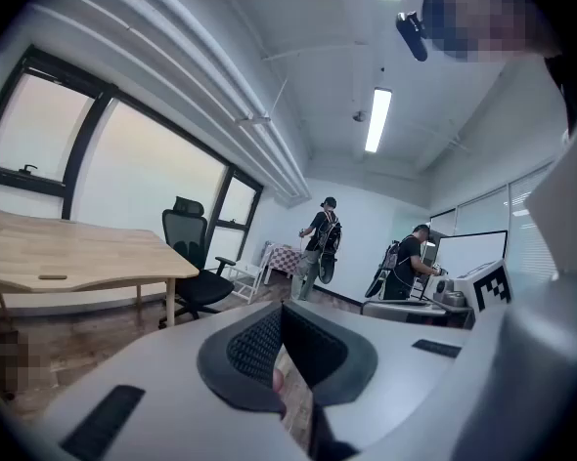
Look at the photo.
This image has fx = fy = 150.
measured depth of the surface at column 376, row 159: 3.06 m.
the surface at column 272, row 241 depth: 3.25 m.
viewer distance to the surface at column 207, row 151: 1.49 m.
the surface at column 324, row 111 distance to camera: 2.12 m.
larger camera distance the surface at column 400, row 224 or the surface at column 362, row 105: The surface at column 400, row 224.
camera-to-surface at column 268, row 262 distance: 2.52 m.
